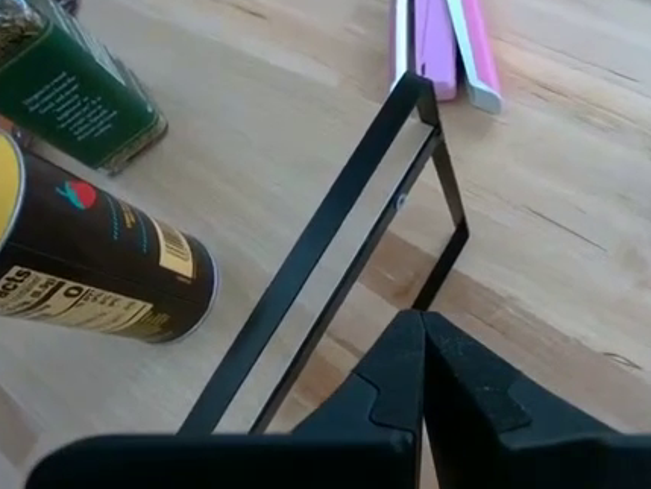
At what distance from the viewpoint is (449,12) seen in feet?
1.185

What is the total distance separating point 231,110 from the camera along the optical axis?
1.438 feet

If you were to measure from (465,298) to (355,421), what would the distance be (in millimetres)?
280

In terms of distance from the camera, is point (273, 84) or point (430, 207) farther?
point (273, 84)

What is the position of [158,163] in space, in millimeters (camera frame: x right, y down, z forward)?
(-145, -71, 445)

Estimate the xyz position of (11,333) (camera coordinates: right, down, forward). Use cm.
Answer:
(-26.5, 7.5, 44.1)

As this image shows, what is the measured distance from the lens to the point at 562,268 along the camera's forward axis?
309 millimetres

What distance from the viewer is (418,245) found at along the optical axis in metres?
0.346

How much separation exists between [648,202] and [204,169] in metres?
0.340

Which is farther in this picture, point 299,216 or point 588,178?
point 299,216

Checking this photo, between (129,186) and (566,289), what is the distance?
1.200 ft

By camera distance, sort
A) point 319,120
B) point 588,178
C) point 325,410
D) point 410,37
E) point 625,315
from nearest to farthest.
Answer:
point 325,410
point 625,315
point 588,178
point 410,37
point 319,120

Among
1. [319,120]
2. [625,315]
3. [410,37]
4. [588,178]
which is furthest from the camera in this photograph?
[319,120]

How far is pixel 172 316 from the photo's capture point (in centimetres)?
20.6

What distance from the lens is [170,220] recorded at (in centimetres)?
42.3

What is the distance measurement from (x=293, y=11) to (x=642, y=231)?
345 millimetres

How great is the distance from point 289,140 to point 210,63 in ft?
0.408

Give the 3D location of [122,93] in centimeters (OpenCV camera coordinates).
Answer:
(-8.8, -6.6, 22.3)

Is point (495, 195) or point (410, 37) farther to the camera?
point (410, 37)

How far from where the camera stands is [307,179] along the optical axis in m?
0.392

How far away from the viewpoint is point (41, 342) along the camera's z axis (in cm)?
42.8

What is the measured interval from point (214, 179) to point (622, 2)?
349mm

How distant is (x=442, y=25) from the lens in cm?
36.1
